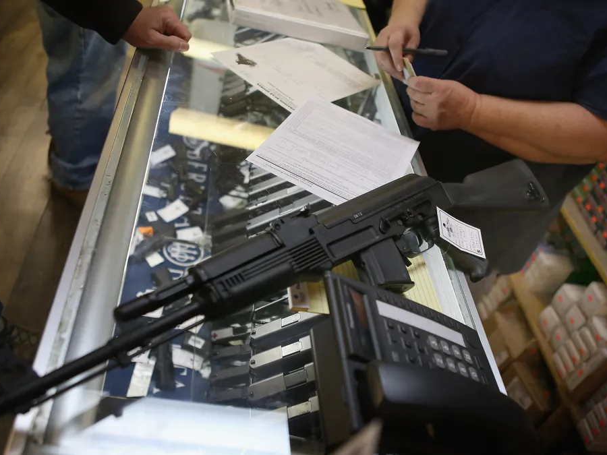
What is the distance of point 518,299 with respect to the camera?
1716mm

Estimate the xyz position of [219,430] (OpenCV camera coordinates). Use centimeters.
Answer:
(-9, 22, 52)

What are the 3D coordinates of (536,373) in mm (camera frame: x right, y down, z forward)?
(770, 484, 1657)

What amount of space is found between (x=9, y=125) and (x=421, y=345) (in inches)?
74.5

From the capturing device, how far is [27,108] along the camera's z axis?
193cm

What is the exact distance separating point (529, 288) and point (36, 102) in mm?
1999

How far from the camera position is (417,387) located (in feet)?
1.44

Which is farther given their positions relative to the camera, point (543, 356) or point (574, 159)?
point (543, 356)

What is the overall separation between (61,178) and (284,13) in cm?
96

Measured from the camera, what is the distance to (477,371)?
549mm

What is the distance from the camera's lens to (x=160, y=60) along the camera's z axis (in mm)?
940

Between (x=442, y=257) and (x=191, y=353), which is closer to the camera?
(x=191, y=353)

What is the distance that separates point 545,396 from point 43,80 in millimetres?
2265

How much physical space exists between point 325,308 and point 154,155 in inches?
14.6

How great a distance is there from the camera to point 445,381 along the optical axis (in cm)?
46

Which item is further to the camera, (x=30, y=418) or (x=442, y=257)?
(x=442, y=257)

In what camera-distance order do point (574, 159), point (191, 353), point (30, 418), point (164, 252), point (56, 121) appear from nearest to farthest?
point (30, 418), point (191, 353), point (164, 252), point (574, 159), point (56, 121)

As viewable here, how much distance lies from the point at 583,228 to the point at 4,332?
5.58 feet

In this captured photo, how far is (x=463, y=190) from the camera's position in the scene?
813 mm

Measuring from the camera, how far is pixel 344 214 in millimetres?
675

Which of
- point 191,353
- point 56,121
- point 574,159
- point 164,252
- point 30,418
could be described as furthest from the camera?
point 56,121

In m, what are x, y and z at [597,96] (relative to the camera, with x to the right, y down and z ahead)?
(0.50, -0.22, 0.86)

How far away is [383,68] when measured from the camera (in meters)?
1.09
